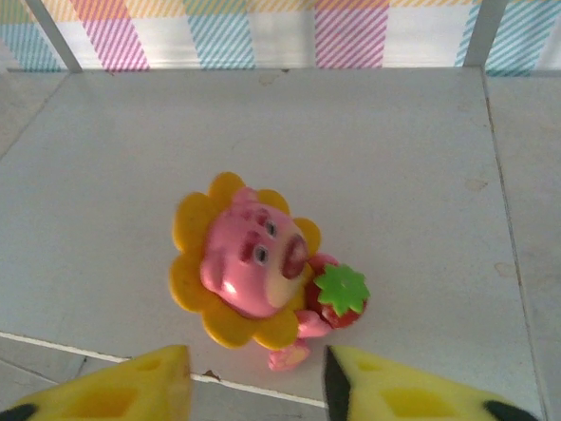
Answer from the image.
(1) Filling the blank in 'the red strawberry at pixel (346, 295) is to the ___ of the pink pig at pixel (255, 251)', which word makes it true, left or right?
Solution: right
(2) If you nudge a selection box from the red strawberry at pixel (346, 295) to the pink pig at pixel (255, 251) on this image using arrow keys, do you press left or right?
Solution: left
